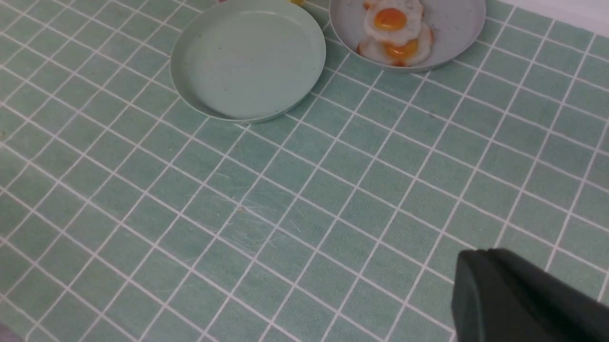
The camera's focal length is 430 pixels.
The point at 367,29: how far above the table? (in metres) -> 0.020
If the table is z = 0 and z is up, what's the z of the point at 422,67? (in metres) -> 0.019
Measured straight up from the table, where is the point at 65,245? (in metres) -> 0.000
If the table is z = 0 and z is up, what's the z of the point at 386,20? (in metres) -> 0.027
